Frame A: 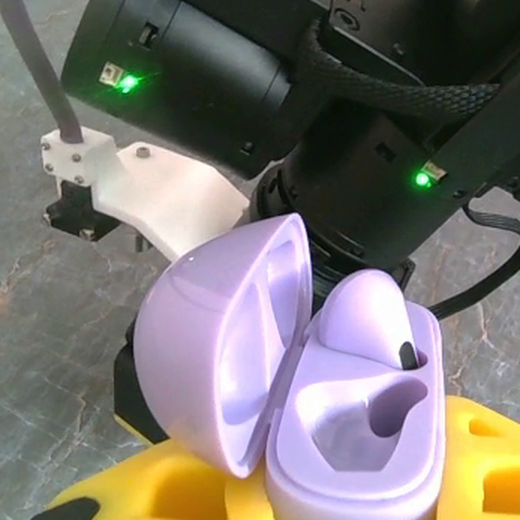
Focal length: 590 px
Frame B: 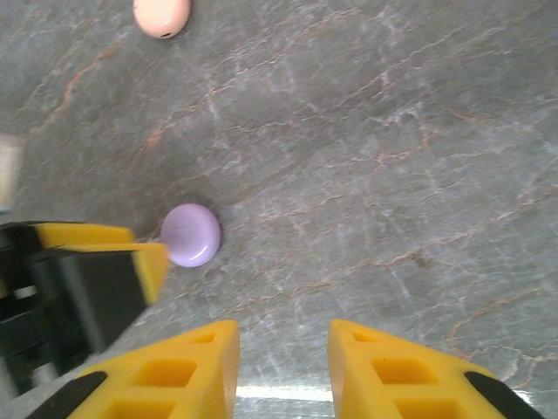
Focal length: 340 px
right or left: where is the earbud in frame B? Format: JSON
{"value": "left"}
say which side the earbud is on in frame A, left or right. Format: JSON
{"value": "right"}
